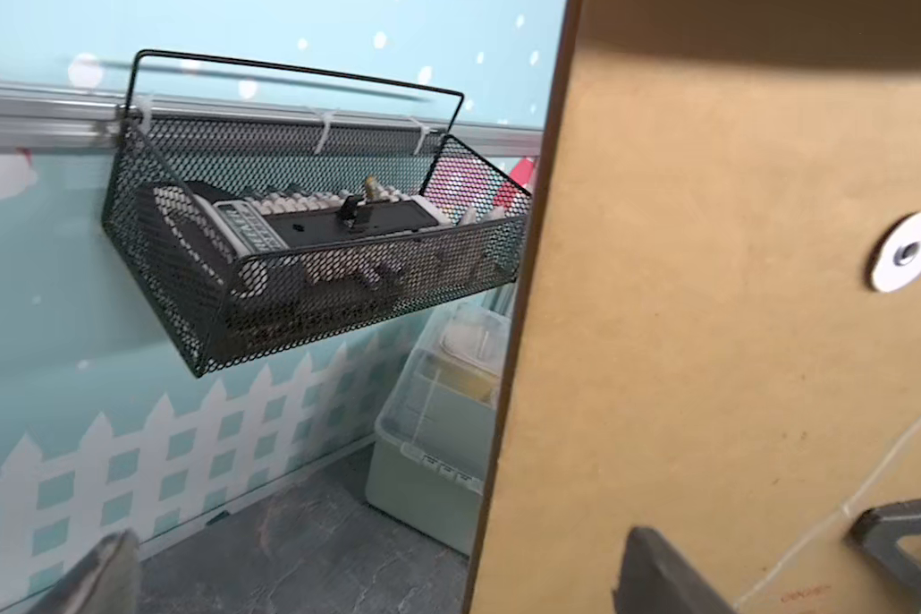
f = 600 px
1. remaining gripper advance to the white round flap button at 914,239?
9.6 cm along the approach axis.
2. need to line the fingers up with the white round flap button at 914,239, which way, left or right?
Right.
